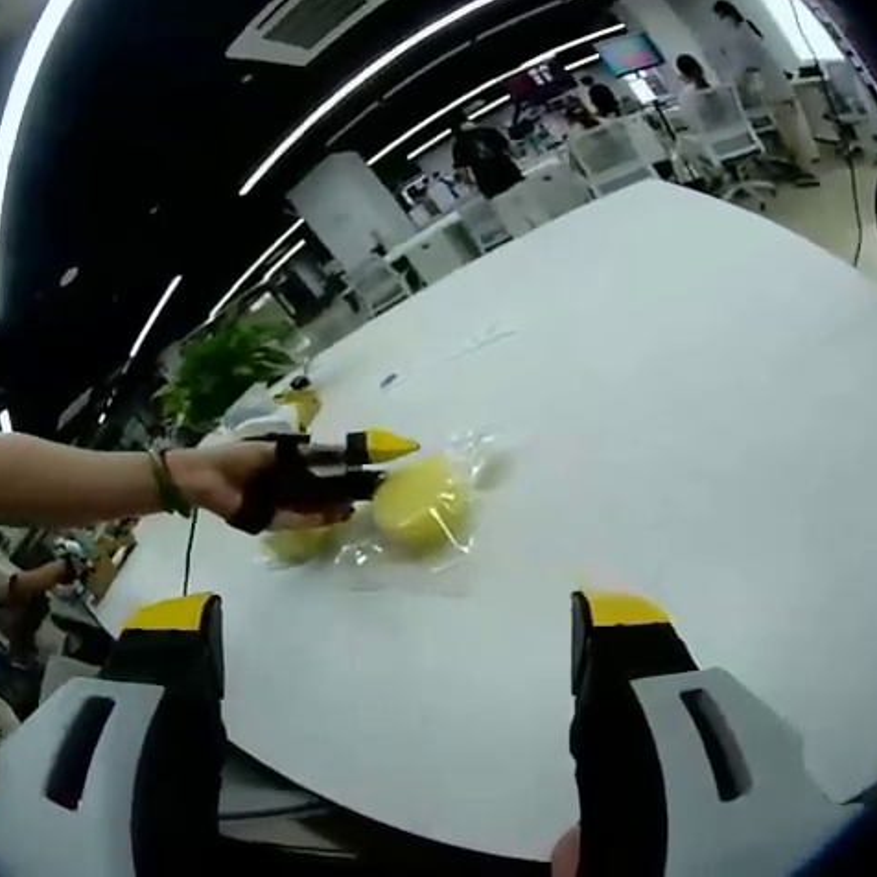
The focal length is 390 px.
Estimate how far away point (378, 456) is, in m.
0.35
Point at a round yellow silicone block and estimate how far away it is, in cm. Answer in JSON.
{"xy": [422, 500], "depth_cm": 31.4}
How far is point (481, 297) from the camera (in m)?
0.76
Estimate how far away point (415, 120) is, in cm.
448.5
